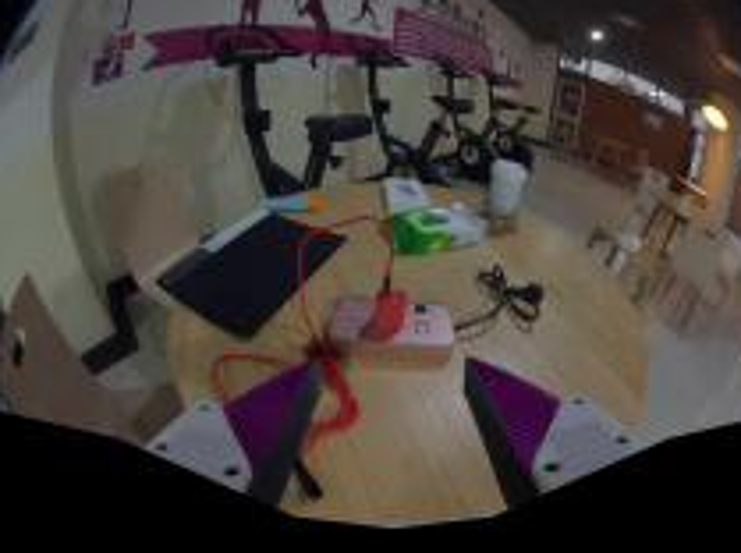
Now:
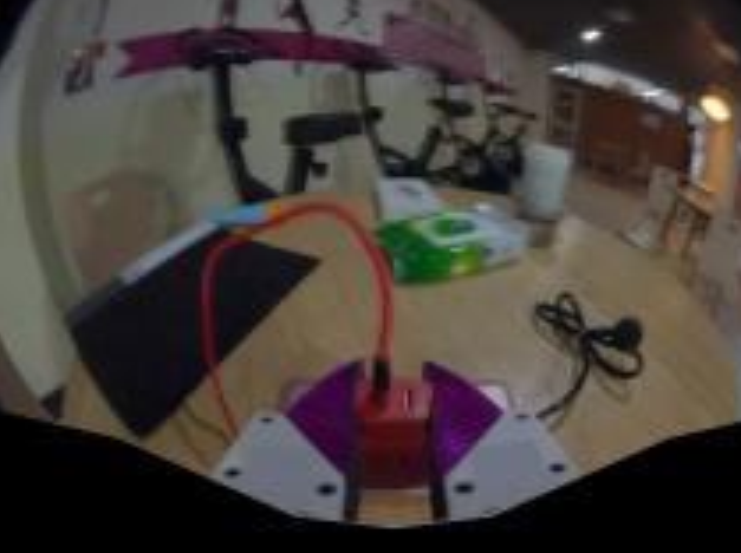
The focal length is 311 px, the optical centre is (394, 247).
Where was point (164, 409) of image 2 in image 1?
[261, 320]
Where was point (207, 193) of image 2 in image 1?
[228, 174]
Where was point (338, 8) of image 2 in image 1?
[353, 5]
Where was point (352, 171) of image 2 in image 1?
[360, 157]
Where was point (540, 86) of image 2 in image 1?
[547, 79]
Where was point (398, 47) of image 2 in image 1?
[408, 40]
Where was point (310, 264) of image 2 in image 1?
[340, 240]
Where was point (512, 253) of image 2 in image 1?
[472, 239]
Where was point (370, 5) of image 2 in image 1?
[383, 1]
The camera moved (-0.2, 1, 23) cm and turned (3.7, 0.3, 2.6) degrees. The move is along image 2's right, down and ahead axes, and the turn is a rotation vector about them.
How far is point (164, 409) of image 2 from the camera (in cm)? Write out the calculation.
In image 1: (261, 320)
Lens distortion: too large to triangulate
Estimated depth ≈ 16.6 cm
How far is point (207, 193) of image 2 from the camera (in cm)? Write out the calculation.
In image 1: (228, 174)
Lens distortion: too large to triangulate
Estimated depth ≈ 160.7 cm
